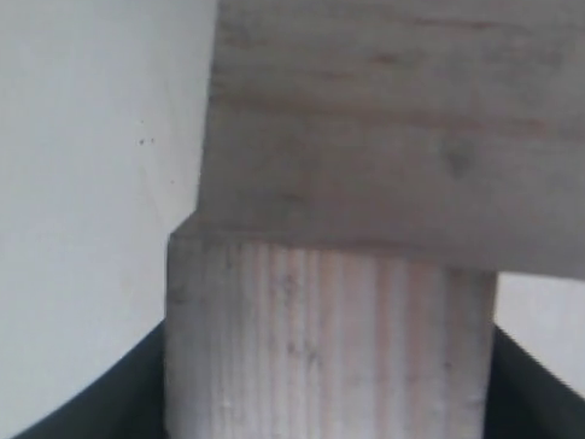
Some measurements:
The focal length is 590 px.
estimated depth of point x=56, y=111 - 13.4 cm
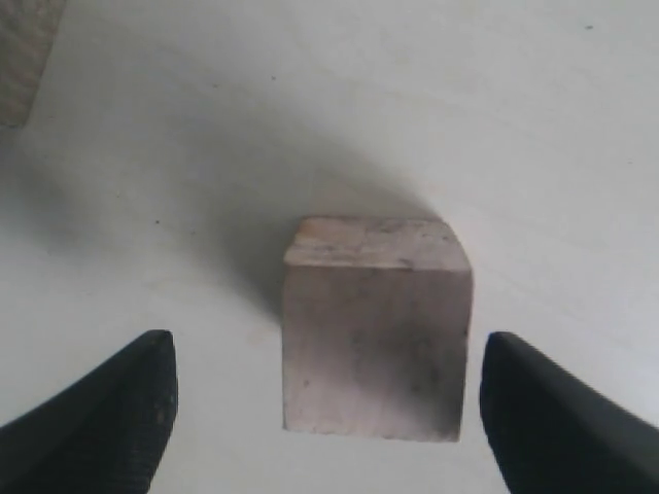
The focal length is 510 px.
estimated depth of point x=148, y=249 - 14.9 cm
